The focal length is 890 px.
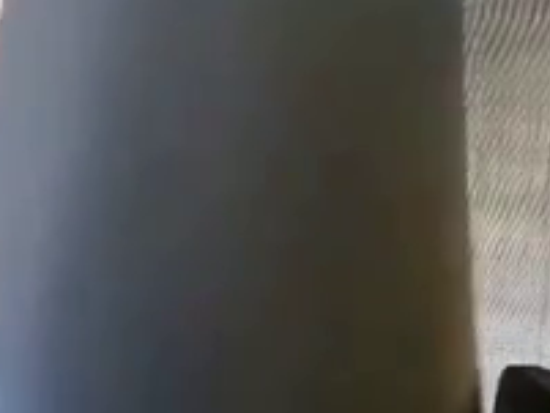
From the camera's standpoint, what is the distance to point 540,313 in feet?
0.666

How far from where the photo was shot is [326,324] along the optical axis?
0.257 feet

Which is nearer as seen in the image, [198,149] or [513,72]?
[198,149]

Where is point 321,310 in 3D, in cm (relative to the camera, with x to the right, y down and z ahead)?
(0.4, 0.9, 7.9)

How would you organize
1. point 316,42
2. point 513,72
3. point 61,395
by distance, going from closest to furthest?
point 61,395 < point 316,42 < point 513,72

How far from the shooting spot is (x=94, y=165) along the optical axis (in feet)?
0.268

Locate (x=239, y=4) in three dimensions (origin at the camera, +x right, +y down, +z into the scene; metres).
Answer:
(-0.004, -0.020, 0.091)

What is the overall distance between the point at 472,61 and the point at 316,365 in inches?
2.89

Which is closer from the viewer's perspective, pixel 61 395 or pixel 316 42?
pixel 61 395

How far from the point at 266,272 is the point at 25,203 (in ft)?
0.077

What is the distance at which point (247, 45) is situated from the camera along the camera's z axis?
3.48 inches

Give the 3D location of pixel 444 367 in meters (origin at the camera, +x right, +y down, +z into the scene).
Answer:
(0.015, 0.015, 0.087)

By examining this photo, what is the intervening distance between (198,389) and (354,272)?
0.062ft

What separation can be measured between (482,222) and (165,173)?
0.105 m

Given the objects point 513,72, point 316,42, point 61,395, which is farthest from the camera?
point 513,72

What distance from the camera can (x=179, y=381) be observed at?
7.2 cm

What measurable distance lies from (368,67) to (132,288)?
0.035 m

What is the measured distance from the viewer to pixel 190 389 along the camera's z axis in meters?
0.072

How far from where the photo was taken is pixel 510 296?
0.199 meters

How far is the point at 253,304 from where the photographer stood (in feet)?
0.250

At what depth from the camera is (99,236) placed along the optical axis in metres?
0.078

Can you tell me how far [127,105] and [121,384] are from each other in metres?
0.028
